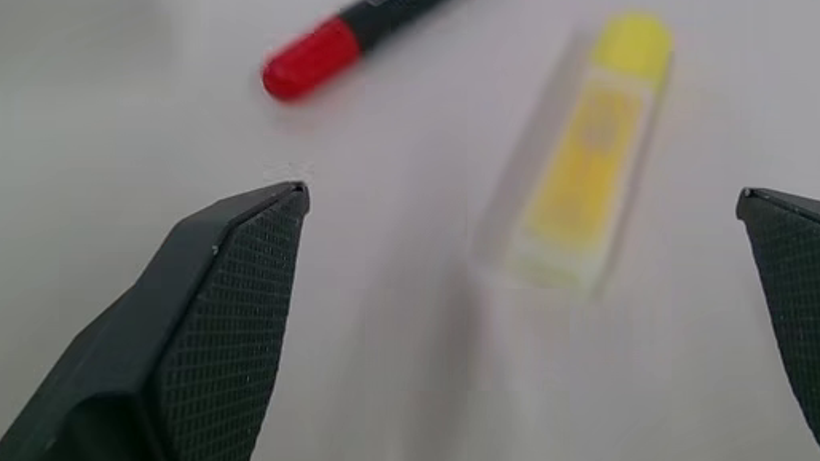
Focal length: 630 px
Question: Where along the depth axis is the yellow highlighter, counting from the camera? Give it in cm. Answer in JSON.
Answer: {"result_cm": 16.6}

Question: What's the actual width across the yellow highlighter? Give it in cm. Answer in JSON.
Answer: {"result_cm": 2.3}

